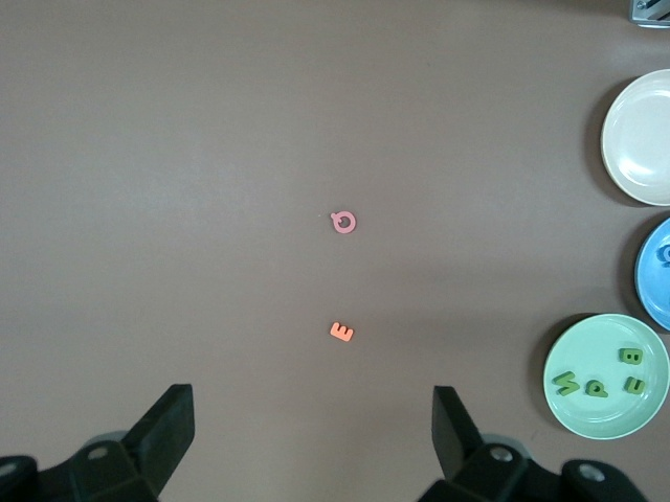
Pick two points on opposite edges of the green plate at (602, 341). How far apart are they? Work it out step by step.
Actual size ≈ 19.8 cm
Edges: (606, 314), (606, 439)
Size in pixels = 439 - 314 = 125 px
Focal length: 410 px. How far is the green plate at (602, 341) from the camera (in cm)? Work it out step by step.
Depth = focal length * actual size / size in pixels = 410 * 19.8 / 125 = 64.9 cm
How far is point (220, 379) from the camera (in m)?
0.625
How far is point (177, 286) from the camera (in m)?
0.612
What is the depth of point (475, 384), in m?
0.638
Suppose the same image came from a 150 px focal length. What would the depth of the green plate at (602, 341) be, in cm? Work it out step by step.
Depth = focal length * actual size / size in pixels = 150 * 19.8 / 125 = 23.8 cm
